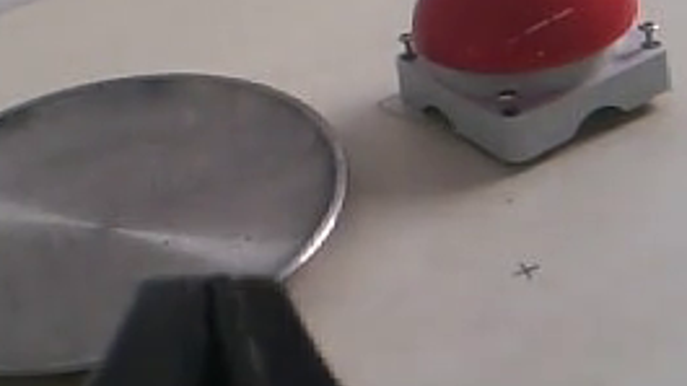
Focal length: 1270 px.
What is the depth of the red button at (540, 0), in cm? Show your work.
Real size: about 8.6 cm
Opposite edges: (418, 0), (636, 0)
Size in the image = 636 - 418 = 218 px
Distance from the camera = focal length * real size / size in the image = 1270 * 8.6 / 218 = 50.1 cm
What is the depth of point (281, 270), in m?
0.466
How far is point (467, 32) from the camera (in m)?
0.512
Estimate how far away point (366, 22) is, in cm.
65.3
